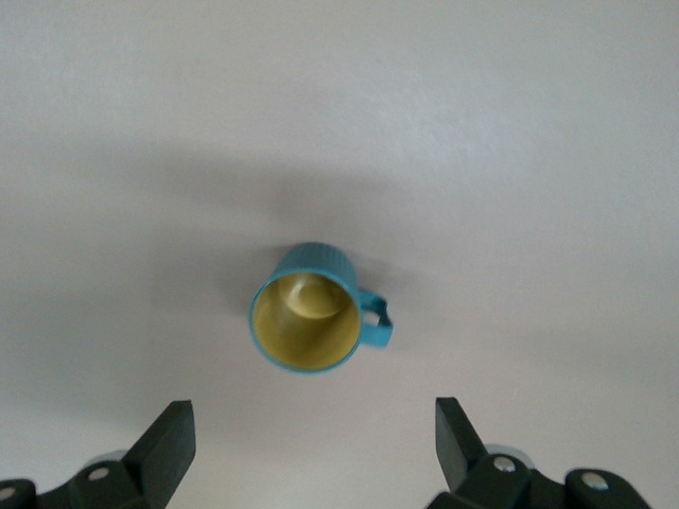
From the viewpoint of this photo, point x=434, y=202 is 359 millimetres away.
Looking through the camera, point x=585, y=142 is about 342 millimetres away.
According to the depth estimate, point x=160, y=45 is 334 millimetres from the camera.
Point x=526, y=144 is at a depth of 344 millimetres.
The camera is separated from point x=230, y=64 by 336 millimetres.
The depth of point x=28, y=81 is 345 millimetres.
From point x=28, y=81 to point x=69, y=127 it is 48 millimetres.
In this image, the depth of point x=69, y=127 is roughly 353 millimetres.
